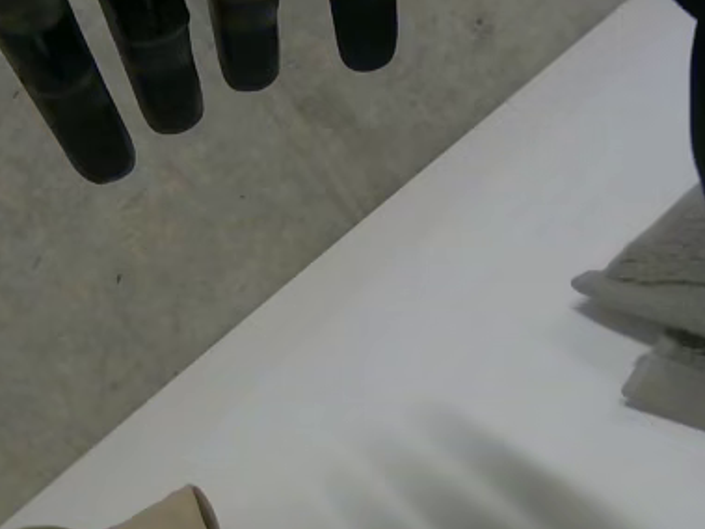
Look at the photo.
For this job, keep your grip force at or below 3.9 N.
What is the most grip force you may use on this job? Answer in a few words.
At most 3.9 N.
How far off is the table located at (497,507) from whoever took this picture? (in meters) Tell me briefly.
From the lens, the table located at (497,507) is about 0.259 metres away.
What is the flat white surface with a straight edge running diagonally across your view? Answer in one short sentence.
It is a tabletop.
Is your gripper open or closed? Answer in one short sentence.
My gripper is open, with its fingers extended.
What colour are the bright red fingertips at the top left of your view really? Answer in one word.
Black
